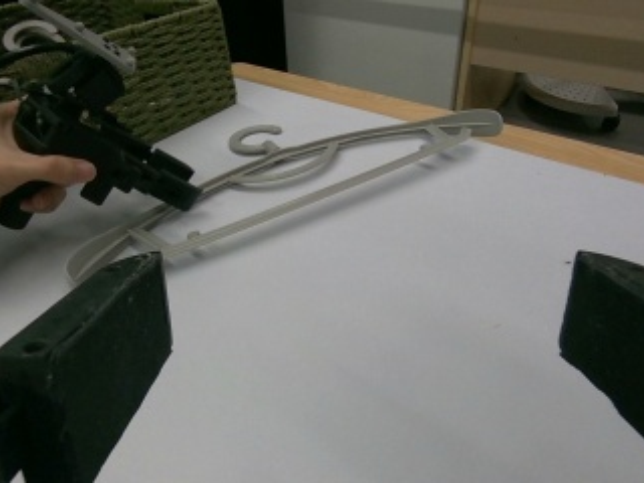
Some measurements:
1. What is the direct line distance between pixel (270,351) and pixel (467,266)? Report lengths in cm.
Pixel (270,351) and pixel (467,266) sit about 15.3cm from each other.
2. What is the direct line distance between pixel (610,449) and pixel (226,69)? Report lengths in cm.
Pixel (610,449) and pixel (226,69) sit about 52.1cm from each other.
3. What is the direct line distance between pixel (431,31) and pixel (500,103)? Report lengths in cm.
Pixel (431,31) and pixel (500,103) sit about 58.6cm from each other.
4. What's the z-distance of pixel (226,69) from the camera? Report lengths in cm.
From where the picture was taken, pixel (226,69) is about 53.7cm away.
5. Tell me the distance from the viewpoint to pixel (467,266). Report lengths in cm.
From the lens, pixel (467,266) is about 31.5cm away.
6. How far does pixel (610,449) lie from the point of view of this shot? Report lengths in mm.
The depth of pixel (610,449) is 211mm.
